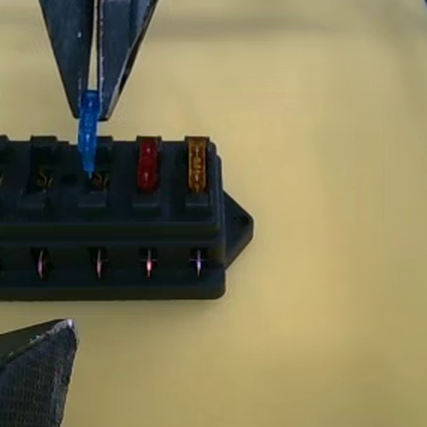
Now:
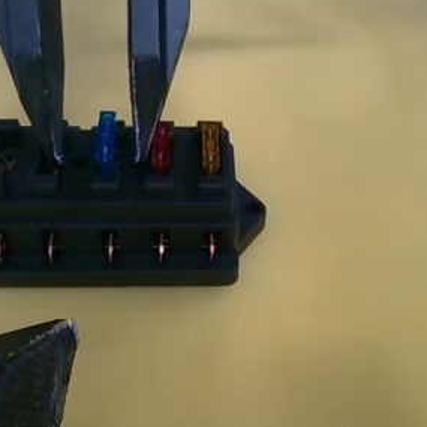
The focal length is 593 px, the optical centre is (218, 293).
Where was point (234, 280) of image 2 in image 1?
[222, 294]
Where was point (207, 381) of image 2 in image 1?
[199, 389]
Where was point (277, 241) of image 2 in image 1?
[266, 253]
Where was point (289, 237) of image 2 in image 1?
[280, 248]
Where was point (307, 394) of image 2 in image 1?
[298, 402]
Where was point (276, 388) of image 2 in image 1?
[267, 396]
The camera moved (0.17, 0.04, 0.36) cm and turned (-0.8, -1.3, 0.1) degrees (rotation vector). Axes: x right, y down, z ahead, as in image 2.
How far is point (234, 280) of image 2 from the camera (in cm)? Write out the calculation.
Same point in image 1: (222, 294)
Lens distortion: small
Corrected for the turn = (222, 294) rotated by (0.8, 1.3, -0.1) degrees = (235, 286)
Parallax in y = 286 - 280 = 6 px, too small to triangulate
Estimated depth: about 18.2 cm
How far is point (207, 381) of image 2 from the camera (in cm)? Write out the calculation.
Same point in image 1: (199, 389)
Lens distortion: small
Corrected for the turn = (199, 389) rotated by (0.8, 1.3, -0.1) degrees = (213, 380)
Parallax in x = 213 - 207 = 6 px, too small to triangulate
Estimated depth: about 16.8 cm
